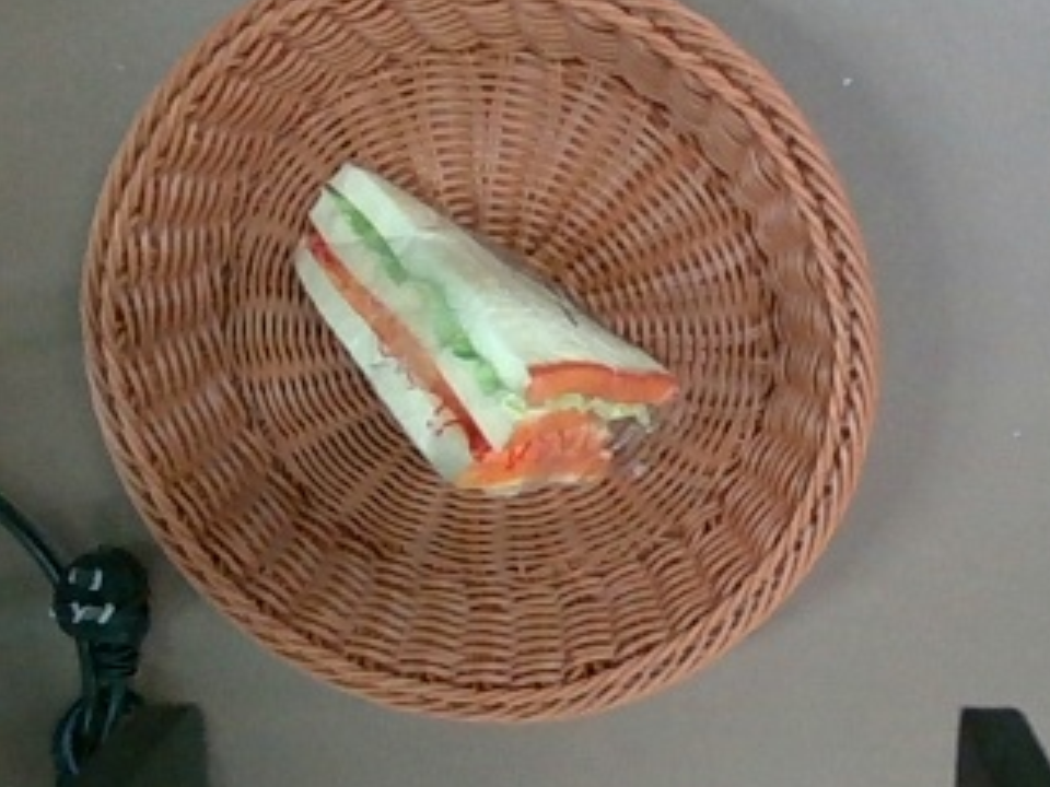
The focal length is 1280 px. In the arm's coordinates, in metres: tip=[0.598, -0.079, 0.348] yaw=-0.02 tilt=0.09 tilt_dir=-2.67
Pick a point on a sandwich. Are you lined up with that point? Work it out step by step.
Sandwich: at (474, 368)
Where the gripper would land: (717, 276)
Gap right in the picture ≈ -0.072 m
Gap up in the picture ≈ -0.012 m
Picture right, in the arm's axes = (cos(yaw), sin(yaw)) = (cos(-0.02), sin(-0.02)) = (1.000, -0.020)
Picture up, in the arm's axes = (-sin(yaw), cos(yaw)) = (0.020, 1.000)
Move = gap right * picture right + gap up * picture up = -0.072 * (1.000, -0.020) + (-0.012) * (0.020, 1.000) = (-0.072, -0.011) m
New position = tip + move = (0.598, -0.079) + (-0.072, -0.011) = (0.526, -0.090) m
Distance to move = sqrt((-0.072)^2 + (-0.011)^2) = 0.073 m
Lined up (within 0.02 m)? 0.073 >= 0.02, so no
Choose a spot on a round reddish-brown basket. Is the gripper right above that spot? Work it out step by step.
Round reddish-brown basket: at (185, 500)
Where the gripper would land: (717, 276)
Gap right in the picture ≈ -0.206 m
Gap up in the picture ≈ -0.084 m
Picture right, in the arm's axes = (cos(yaw), sin(yaw)) = (cos(-0.02), sin(-0.02)) = (1.000, -0.020)
Picture up, in the arm's axes = (-sin(yaw), cos(yaw)) = (0.020, 1.000)
Move = gap right * picture right + gap up * picture up = -0.206 * (1.000, -0.020) + (-0.084) * (0.020, 1.000) = (-0.208, -0.080) m
New position = tip + move = (0.598, -0.079) + (-0.208, -0.080) = (0.390, -0.159) m
Distance to move = sqrt((-0.208)^2 + (-0.080)^2) = 0.223 m
Lined up (within 0.02 m)? 0.223 >= 0.02, so no
